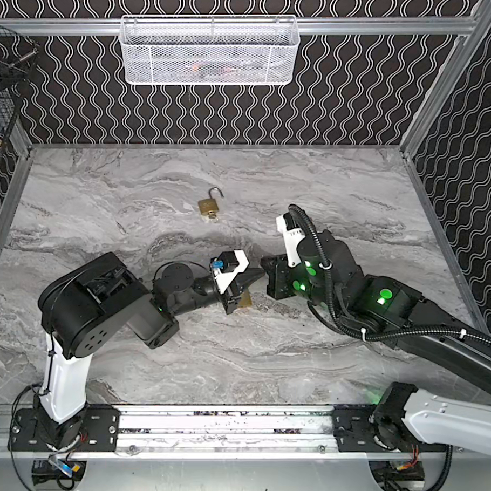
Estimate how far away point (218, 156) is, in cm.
121.2
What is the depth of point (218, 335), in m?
0.875
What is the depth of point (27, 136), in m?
1.237
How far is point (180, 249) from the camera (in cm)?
101.5
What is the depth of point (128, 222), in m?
1.063
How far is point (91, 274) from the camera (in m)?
0.552
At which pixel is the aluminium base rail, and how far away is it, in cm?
(148, 436), 76.0 cm
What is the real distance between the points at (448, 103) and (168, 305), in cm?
92.9
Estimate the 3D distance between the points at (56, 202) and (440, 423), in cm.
95.0
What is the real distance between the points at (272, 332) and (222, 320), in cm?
11.2
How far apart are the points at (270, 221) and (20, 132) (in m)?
0.773
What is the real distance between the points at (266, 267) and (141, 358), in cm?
33.4
